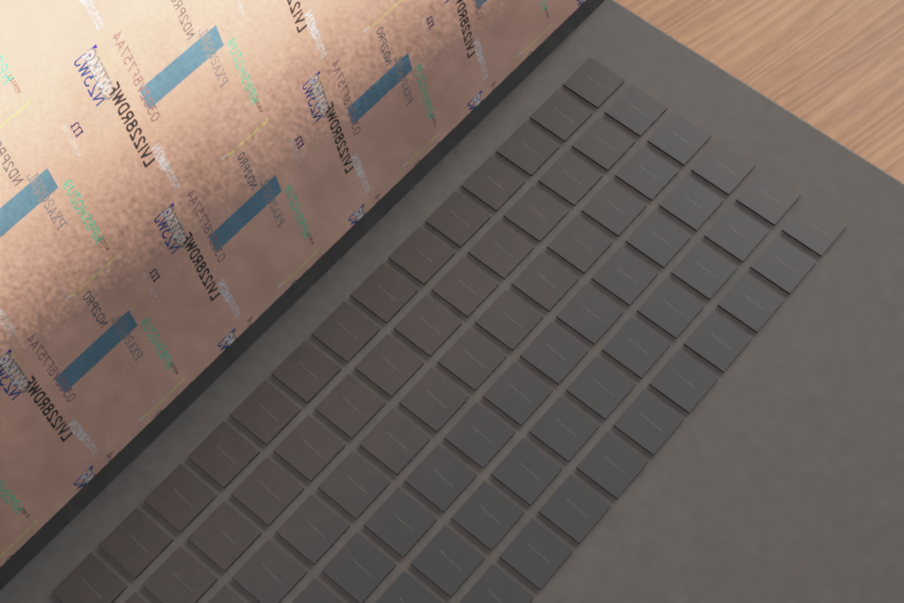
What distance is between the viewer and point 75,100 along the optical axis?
378 mm

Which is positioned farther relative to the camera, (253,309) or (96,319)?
(253,309)

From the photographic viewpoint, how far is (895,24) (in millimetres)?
564

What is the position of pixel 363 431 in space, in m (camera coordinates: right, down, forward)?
(-0.028, 0.041, 0.469)

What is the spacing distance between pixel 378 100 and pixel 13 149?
13.8 centimetres

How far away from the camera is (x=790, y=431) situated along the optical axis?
469mm

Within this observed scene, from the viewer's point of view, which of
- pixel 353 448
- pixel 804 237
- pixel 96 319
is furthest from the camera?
pixel 804 237

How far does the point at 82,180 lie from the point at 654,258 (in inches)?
7.79

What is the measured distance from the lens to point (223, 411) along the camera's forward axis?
0.47 m

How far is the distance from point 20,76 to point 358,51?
12.4cm

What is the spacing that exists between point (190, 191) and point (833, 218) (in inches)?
8.69

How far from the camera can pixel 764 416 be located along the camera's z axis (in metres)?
0.47

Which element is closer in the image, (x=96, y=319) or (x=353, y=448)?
(x=96, y=319)

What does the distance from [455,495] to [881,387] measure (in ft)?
0.47

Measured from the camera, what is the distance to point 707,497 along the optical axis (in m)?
0.46

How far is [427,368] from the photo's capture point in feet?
1.57

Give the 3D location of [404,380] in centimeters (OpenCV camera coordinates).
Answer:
(-1.5, 2.5, 47.6)

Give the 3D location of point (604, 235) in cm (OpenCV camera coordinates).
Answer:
(5.2, -2.3, 50.3)

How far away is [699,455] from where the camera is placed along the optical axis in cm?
46.5

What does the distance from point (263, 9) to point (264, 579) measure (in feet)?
0.55

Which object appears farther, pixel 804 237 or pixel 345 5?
pixel 804 237

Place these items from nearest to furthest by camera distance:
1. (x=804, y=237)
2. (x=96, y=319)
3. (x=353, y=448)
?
(x=96, y=319), (x=353, y=448), (x=804, y=237)

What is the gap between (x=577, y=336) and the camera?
1.592 feet
